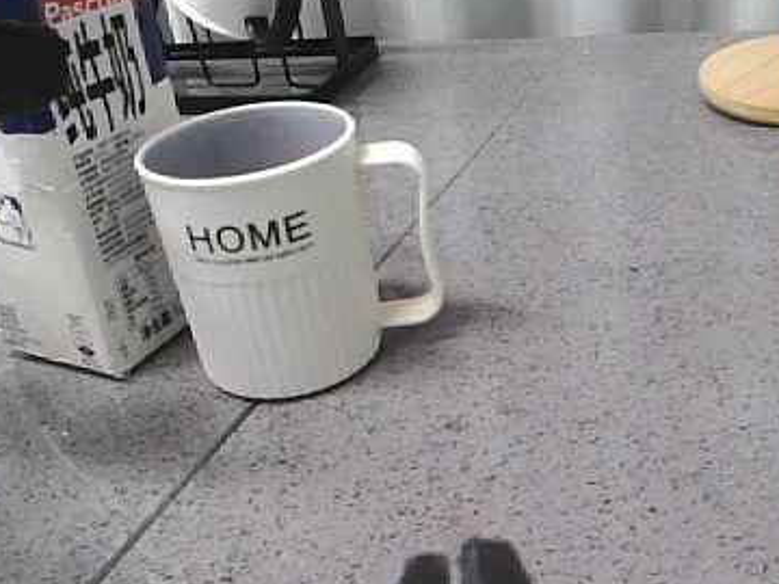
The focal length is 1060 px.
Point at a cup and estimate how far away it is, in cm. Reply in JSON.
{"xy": [275, 258], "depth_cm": 38.8}
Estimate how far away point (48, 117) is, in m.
0.390
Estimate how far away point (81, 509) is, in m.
0.381
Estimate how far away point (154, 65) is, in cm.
42.9
